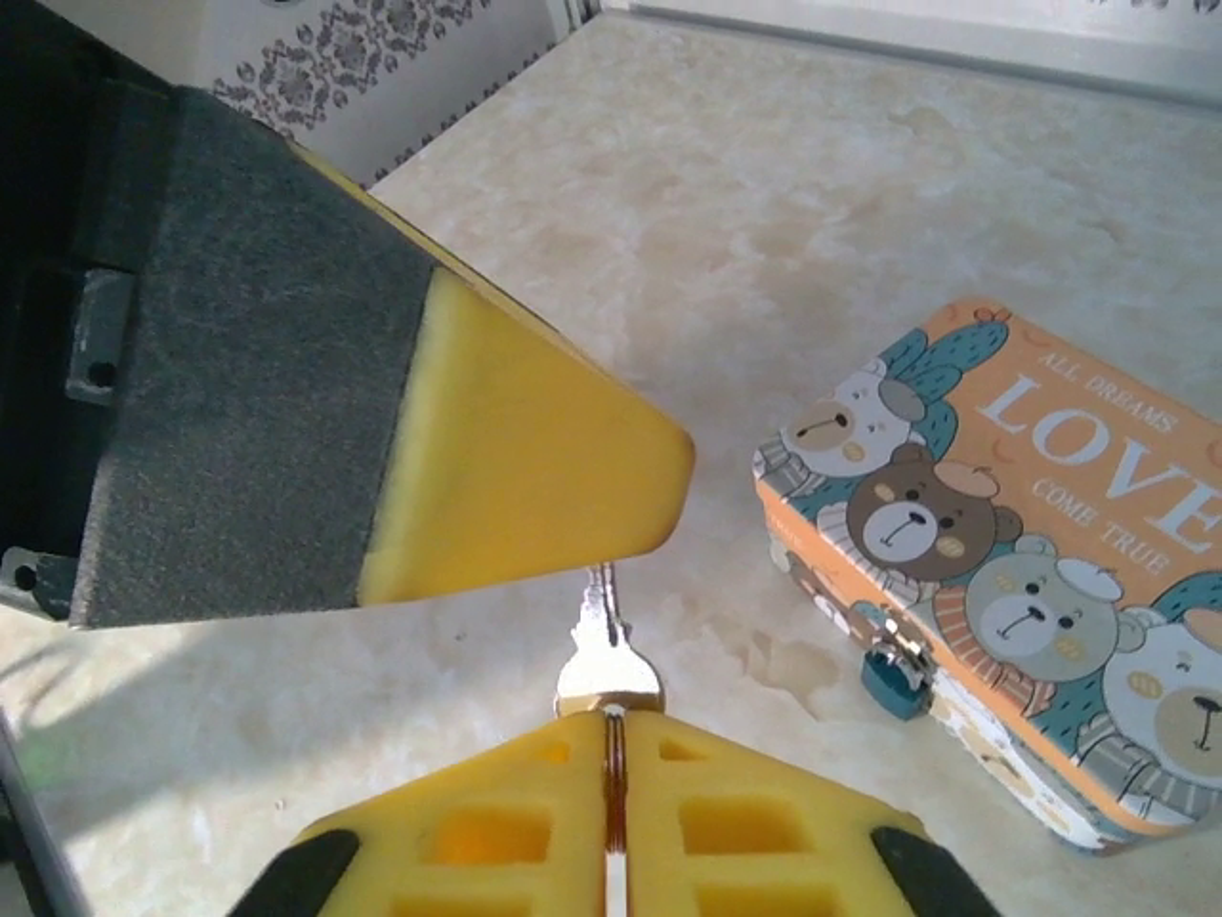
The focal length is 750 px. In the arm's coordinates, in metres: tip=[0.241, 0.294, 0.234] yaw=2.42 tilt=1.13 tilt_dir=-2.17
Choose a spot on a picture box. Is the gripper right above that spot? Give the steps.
Picture box: at (1070, 480)
Going straight down, the gripper lands: below the image
Error right in the image ≈ 0.126 m
Error up in the image ≈ 0.125 m
Image right, in the arm's axes = (cos(yaw), sin(yaw)) = (cos(2.42), sin(2.42)) = (-0.751, 0.661)
Image up, in the arm's axes = (-sin(yaw), cos(yaw)) = (-0.661, -0.751)
Move = error right · image right + error up · image up = 0.126 · (-0.751, 0.661) + 0.125 · (-0.661, -0.751) = (-0.177, -0.011) m
Goal = tip + move = (0.241, 0.294) + (-0.177, -0.011) = (0.064, 0.283) m
Length of the move = √((-0.177)² + (-0.011)²) = 0.177 m
Lined up (within 0.02 m)? 0.177 ≥ 0.02, so no
